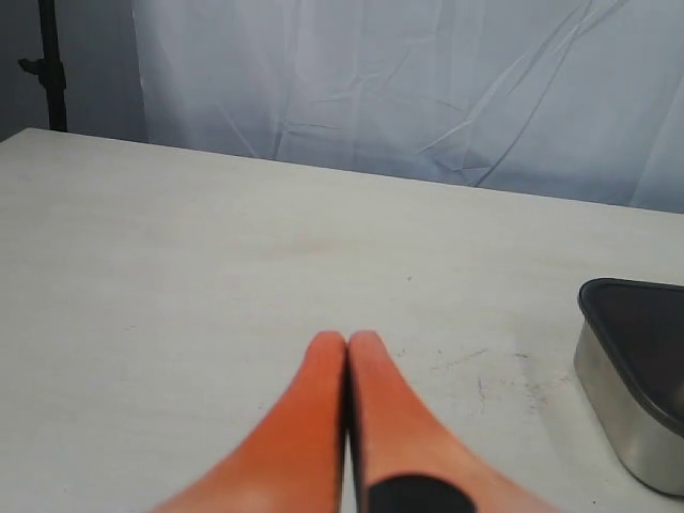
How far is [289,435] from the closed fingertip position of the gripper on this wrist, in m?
0.045

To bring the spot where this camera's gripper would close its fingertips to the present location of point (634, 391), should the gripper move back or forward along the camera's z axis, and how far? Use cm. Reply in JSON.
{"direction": "forward", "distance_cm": 18.7}

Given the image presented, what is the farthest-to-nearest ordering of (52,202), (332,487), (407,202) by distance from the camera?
(407,202) → (52,202) → (332,487)

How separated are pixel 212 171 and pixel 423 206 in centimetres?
26.5

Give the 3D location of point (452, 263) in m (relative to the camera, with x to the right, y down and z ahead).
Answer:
(0.113, 0.031, 0.532)

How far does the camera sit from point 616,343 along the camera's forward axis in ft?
1.121

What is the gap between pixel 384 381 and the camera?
92 mm

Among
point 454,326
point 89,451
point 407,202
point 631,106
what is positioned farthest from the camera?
point 631,106

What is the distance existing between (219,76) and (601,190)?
570 mm

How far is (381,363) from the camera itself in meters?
0.099

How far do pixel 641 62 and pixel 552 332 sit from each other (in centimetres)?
43.2

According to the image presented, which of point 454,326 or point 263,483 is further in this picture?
point 454,326

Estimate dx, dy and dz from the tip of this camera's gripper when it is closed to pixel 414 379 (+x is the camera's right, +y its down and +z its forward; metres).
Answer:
(0.051, 0.074, 0.262)

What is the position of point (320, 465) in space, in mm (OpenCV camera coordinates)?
(-3, 30, 68)

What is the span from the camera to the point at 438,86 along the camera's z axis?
0.715m

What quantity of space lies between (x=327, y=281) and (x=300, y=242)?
72 millimetres

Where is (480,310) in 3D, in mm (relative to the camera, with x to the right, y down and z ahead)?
(123, 68, 465)

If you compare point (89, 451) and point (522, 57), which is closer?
point (89, 451)

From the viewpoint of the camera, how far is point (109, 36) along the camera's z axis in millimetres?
719

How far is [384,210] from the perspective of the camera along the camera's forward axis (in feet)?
2.035

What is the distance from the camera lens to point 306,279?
47.6 centimetres

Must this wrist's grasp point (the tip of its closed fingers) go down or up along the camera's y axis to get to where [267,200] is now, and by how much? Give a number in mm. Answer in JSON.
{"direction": "up", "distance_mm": 70}

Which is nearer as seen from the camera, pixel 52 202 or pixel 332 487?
pixel 332 487

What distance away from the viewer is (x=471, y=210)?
2.131ft

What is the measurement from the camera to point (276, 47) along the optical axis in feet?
2.318

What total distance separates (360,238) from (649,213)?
0.422 metres

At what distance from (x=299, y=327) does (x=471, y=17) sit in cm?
47.2
